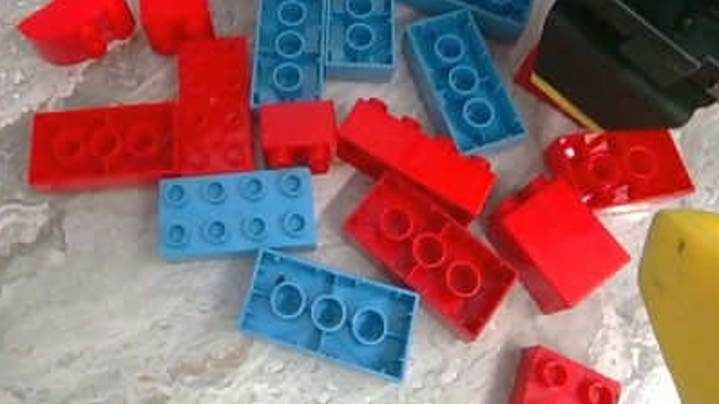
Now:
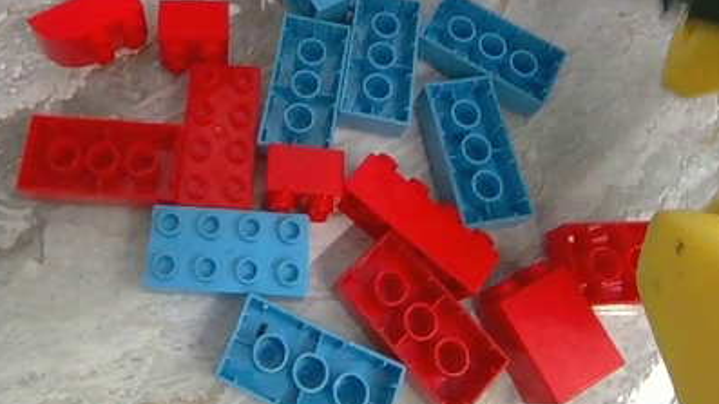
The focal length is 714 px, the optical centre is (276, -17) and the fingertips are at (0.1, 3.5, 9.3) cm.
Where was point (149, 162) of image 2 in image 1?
[150, 140]
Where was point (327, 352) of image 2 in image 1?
[344, 293]
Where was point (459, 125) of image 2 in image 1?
[444, 60]
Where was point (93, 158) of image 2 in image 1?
[96, 145]
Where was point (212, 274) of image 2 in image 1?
[223, 235]
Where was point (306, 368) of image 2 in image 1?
[326, 311]
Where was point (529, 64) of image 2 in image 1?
out of view
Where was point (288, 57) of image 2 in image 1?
[270, 21]
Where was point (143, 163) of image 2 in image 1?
[145, 143]
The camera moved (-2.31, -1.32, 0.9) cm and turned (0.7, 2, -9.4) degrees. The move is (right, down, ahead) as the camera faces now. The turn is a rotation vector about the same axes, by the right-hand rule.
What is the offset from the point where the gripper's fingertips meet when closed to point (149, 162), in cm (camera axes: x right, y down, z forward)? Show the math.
Match in image 1: (150, 140)
Lens distortion: small
Corrected for the turn = (150, 140) rotated by (-0.7, -2, 9.4) degrees = (99, 125)
Shift in x = 99 − 149 = -50 px
Pixels from centre = 99 − 276 = -177 px
Depth = (focal length × move right − pixels from centre × move ahead) ÷ shift = (714 × (-2.31) − (-177) × 0.9) ÷ (-50) = (-1649.34 − (-159.3)) ÷ (-50) = -1490.04 ÷ (-50) = 29.8 cm
Right of the camera = (x − centre x) × depth ÷ focal length = (149 − 276) × 29.8 ÷ 714 = -5.3 cm
Down from the camera = (y − centre y) × depth ÷ focal length = (162 − (-17)) × 29.8 ÷ 714 = 7.5 cm
From the fingertips = (right, down, depth) − fingertips = (-5.3, 7.5, 29.8) − (0.1, 3.5, 9.3) = (-5.4, 4.0, 20.5) cm
Between the fingers? no
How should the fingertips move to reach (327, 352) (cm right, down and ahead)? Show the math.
Match in image 1: (344, 293)
Lens distortion: small
Corrected for the turn = (344, 293) rotated by (-0.7, -2, 9.4) degrees = (267, 308)
Shift in x = 267 − 327 = -60 px
Pixels from centre = 267 − 276 = -9 px
Depth = (focal length × move right − pixels from centre × move ahead) ÷ shift = (714 × (-2.31) − (-9) × 0.9) ÷ (-60) = (-1649.34 − (-8.1)) ÷ (-60) = -1641.24 ÷ (-60) = 27.4 cm
Right of the camera ≈ 2.0 cm
Down from the camera ≈ 14.4 cm
From the fingertips = (right, down, depth) − fingertips = (2.0, 14.4, 27.4) − (0.1, 3.5, 9.3) = (1.9, 10.9, 18.1) cm
Between the fingers? no
